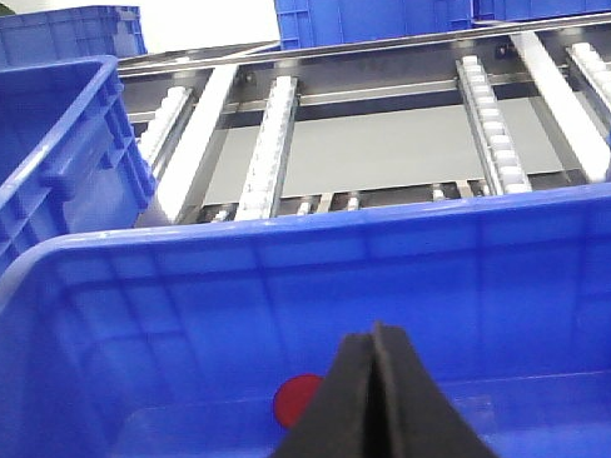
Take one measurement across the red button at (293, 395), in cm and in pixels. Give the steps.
Physical size ≈ 3.2 cm
Edge pixels: (278, 420), (307, 375)
Size in pixels = √((307 - 278)² + (420 - 375)²) = 54 px
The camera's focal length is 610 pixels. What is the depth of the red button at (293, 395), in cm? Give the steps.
Depth = focal length · physical size / size in pixels = 610 · 3.2 / 54 = 36.1 cm
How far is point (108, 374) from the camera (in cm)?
44.1
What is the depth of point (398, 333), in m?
0.110
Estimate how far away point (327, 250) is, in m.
0.384
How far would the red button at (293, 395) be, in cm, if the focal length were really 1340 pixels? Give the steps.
Depth = focal length · physical size / size in pixels = 1340 · 3.2 / 54 = 79.4 cm
